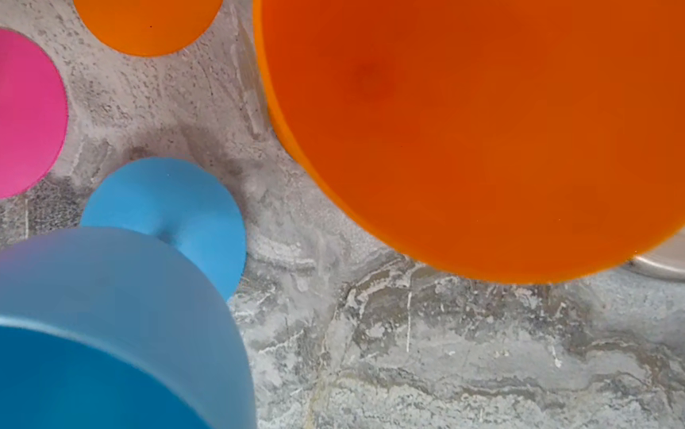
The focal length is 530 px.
Operator: What's the depth to the point at (631, 42)?
Robot: The point at (631, 42) sits about 4.4 inches away.
Operator: what is distance of the point at (462, 347) to the camera
Robot: 10.6 inches from the camera.
Operator: What is the depth value of the point at (94, 77)?
Robot: It's 9.1 inches away.
Operator: Which is the more faraway one, the point at (644, 128) or the point at (324, 350)?
Robot: The point at (324, 350) is further away.
Operator: Does the point at (598, 151) appear deeper in the image than the point at (279, 365)? (yes/no)
Robot: No
